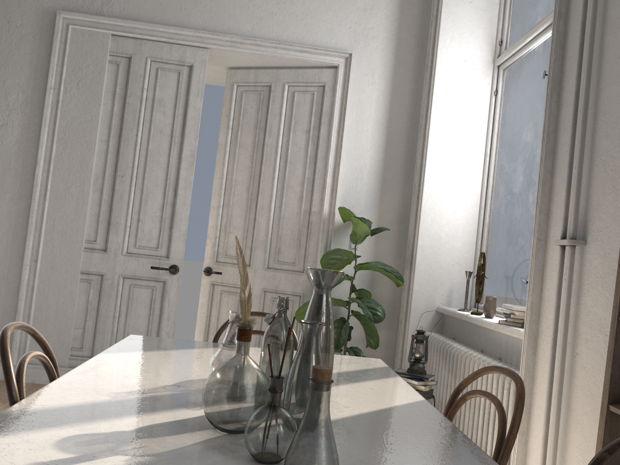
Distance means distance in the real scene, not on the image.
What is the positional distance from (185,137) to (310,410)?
3721 mm

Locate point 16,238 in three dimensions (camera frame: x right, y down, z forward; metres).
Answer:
(-2.30, 0.01, 4.21)

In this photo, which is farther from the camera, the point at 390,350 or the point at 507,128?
the point at 390,350

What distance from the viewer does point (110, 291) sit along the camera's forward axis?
4276 mm

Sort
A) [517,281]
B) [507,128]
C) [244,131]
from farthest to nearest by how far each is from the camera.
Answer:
[244,131] > [507,128] > [517,281]

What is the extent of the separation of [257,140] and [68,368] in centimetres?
240

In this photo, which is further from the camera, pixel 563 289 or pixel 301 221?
pixel 301 221

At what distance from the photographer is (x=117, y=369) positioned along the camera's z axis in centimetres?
167

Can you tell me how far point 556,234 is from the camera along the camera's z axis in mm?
2155

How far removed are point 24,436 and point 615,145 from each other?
1927mm

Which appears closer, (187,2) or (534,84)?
(534,84)

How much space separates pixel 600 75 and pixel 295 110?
292 cm

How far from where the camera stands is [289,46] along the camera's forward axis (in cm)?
441

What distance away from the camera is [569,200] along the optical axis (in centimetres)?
204

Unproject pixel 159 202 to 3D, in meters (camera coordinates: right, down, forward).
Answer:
(-1.22, -0.28, 4.35)

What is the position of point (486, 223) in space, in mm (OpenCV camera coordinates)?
(1340, -102, 4077)

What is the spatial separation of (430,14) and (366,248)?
80.1 inches

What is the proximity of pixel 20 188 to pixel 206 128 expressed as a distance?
40.8 m

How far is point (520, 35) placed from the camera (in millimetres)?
3897

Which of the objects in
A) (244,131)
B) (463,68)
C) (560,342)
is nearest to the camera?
(560,342)

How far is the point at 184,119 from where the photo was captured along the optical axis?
4390 millimetres

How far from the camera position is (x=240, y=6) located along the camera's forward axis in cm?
442

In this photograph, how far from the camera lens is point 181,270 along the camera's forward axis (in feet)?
14.2
